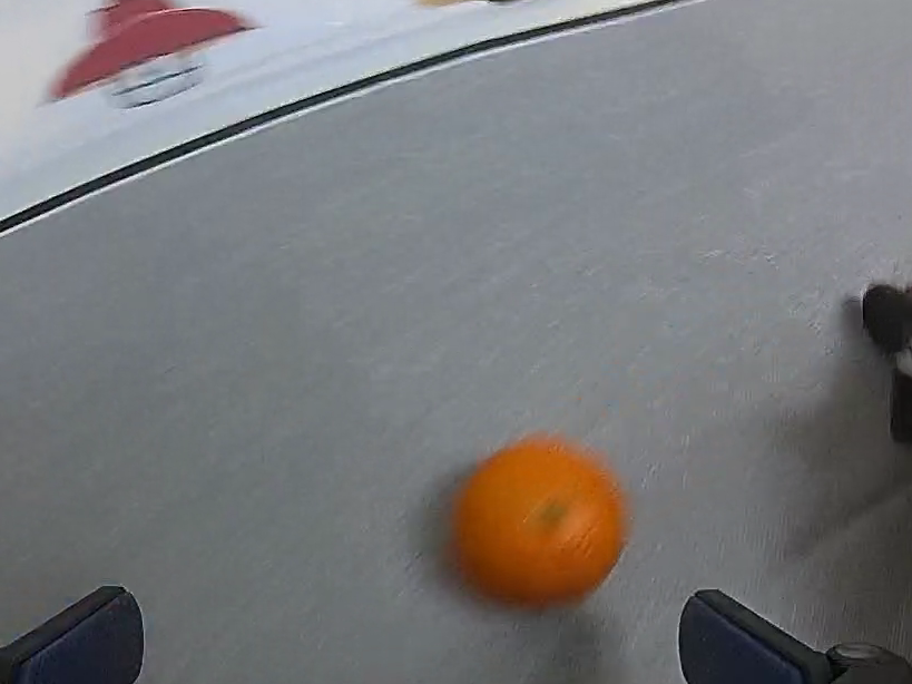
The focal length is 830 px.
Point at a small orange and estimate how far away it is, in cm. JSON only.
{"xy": [542, 514], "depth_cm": 17.2}
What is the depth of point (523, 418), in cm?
20.6
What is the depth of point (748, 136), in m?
0.257
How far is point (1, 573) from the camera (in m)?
0.187
